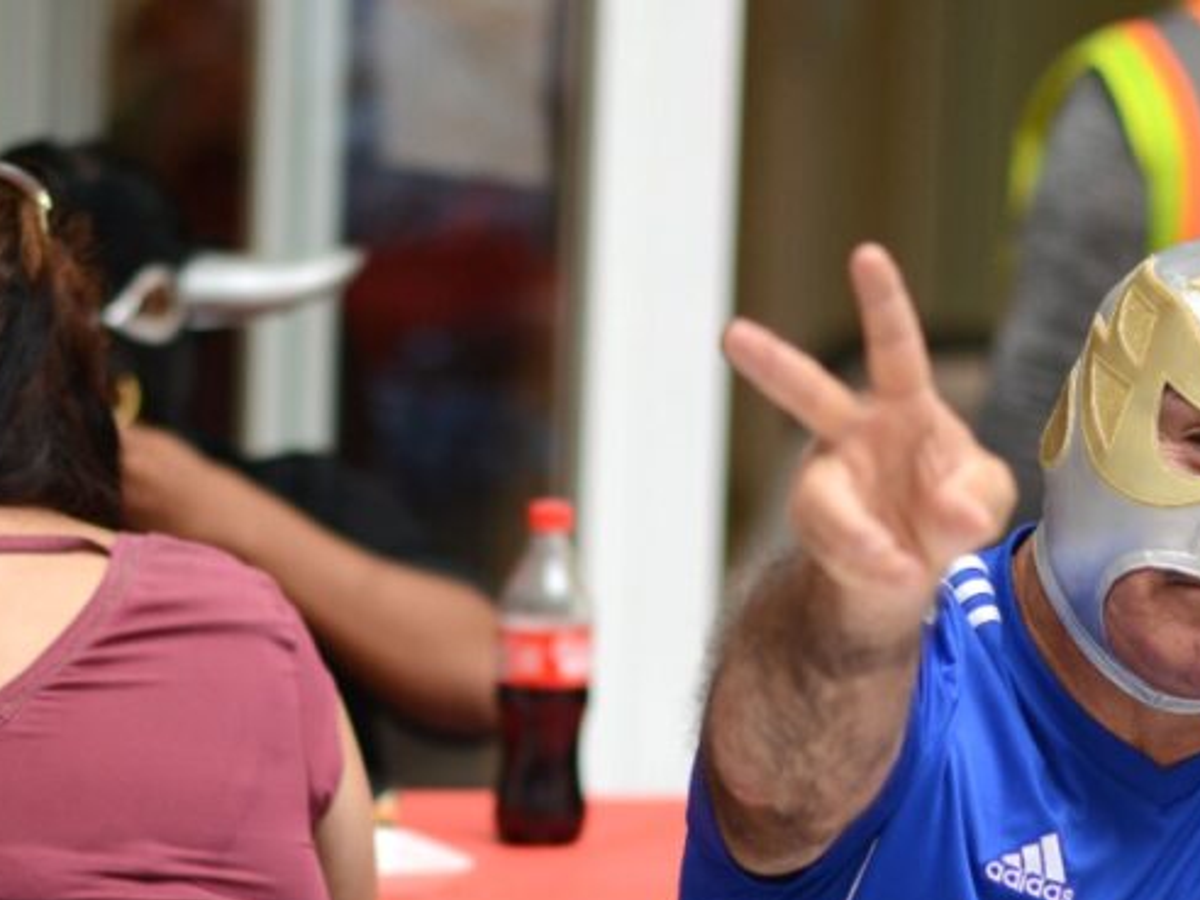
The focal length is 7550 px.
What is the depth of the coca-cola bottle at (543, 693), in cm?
726.6
